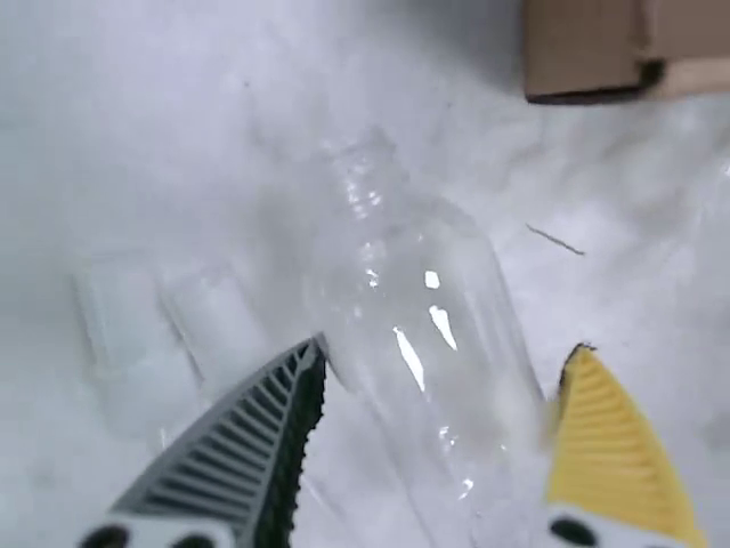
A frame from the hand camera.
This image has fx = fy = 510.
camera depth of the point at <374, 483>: 0.150m
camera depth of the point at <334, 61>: 0.119m
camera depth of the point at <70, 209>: 0.127m
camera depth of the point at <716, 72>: 0.068m
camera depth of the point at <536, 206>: 0.129m
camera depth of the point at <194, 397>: 0.140m
